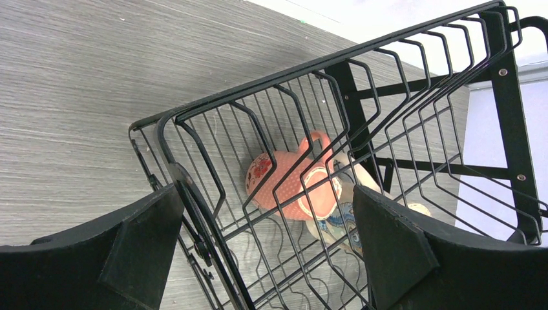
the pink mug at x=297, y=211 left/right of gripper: right
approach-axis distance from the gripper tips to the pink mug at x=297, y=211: 0.07 m
